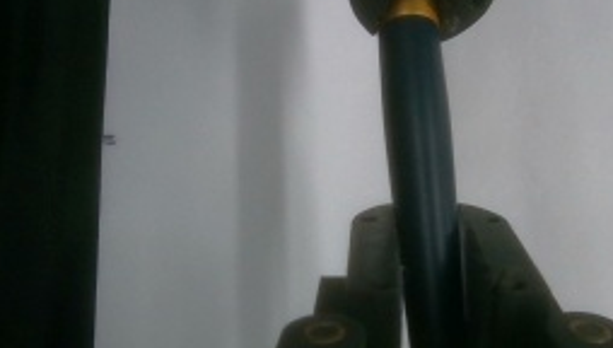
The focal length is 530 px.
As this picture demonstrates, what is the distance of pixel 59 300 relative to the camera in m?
0.140

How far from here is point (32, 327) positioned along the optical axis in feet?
0.458

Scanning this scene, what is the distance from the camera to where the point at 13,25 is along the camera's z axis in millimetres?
160

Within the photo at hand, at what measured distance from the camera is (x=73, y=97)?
0.502ft

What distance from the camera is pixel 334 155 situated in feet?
0.539

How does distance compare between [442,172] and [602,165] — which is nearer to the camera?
[442,172]

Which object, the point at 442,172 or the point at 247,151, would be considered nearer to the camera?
the point at 442,172

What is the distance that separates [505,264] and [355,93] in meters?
0.107

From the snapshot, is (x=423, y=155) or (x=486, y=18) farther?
(x=486, y=18)

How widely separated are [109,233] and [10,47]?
0.060m

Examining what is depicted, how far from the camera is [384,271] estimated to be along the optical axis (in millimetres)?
77

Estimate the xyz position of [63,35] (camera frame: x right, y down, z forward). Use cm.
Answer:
(-6.6, -3.8, 15.8)

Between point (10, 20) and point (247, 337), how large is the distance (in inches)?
4.31

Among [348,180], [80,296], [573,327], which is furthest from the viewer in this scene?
[348,180]

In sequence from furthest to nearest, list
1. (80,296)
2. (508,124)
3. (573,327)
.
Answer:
(508,124), (80,296), (573,327)

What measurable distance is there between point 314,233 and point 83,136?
2.67 inches

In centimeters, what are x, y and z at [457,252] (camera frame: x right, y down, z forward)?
(2.4, 1.3, 8.2)

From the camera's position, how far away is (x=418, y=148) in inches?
3.22

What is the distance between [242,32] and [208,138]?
37 millimetres

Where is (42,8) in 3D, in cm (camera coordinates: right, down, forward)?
(-7.2, -4.6, 16.0)

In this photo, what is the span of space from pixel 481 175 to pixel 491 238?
0.325 feet

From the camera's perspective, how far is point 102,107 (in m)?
0.153

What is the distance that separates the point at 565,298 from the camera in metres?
0.169
